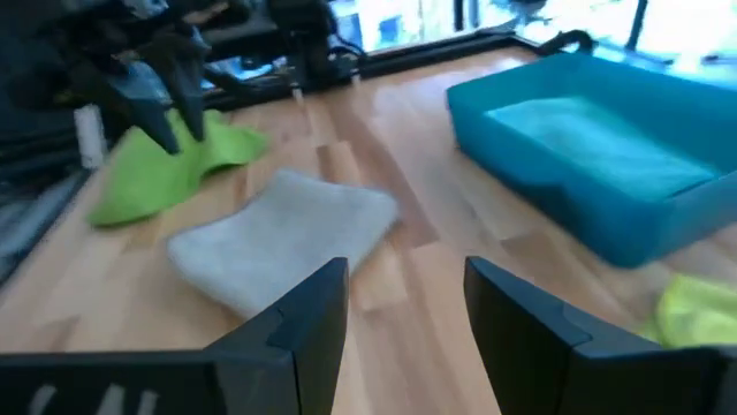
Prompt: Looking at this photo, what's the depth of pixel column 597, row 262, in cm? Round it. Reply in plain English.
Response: That's 27cm.

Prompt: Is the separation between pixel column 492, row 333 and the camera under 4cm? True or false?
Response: False.

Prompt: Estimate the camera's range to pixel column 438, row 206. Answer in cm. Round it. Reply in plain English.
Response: I'd estimate 35cm.

